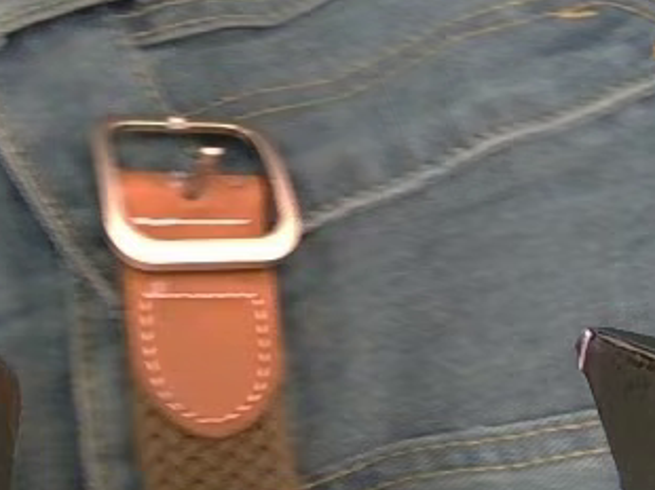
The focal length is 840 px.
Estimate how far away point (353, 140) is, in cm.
19.1
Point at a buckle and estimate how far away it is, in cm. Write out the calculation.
Location: (142, 250)
Edges: (100, 193), (292, 193)
Span in the image = 292 − 100 = 192 px
True span ≈ 4.0 cm
Depth = focal length × true span / span in the image = 840 × 4.0 / 192 = 17.5 cm
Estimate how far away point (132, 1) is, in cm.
21.2
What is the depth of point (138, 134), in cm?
18.5
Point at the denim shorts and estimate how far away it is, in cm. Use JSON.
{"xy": [573, 58], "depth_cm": 18.6}
